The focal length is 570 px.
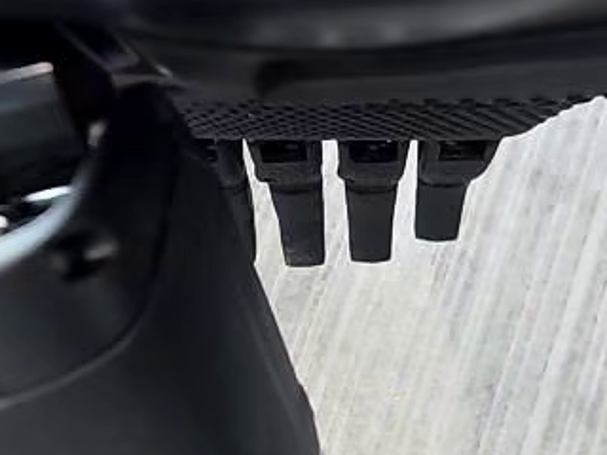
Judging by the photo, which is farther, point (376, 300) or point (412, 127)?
point (376, 300)

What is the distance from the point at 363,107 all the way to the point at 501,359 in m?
0.556

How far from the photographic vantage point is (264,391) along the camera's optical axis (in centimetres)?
6.4

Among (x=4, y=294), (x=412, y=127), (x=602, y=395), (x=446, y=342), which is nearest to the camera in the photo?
(x=4, y=294)

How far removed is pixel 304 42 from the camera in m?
0.062

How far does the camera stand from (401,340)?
25.79 inches

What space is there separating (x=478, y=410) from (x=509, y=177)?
243 millimetres

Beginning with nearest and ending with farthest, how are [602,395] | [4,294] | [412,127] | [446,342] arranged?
1. [4,294]
2. [412,127]
3. [602,395]
4. [446,342]

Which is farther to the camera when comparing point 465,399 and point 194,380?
point 465,399

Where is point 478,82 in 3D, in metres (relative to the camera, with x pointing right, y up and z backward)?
(0.022, 0.018, -0.069)

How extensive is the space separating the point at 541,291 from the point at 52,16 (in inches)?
22.74

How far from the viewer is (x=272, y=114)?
8.4 cm

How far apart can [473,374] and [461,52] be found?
1.914ft

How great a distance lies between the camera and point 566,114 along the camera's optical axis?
1.858ft

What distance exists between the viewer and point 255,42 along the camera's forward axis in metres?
0.061

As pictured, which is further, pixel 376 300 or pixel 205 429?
pixel 376 300

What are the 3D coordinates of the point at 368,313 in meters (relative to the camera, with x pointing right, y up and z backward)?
(0.079, -0.101, -0.685)

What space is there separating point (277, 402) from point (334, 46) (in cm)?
4.1

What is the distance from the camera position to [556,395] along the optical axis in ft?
1.787

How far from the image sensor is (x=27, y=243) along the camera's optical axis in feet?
0.146

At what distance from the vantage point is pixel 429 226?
0.172 metres

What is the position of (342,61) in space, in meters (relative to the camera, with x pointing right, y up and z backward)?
(0.005, 0.019, -0.065)
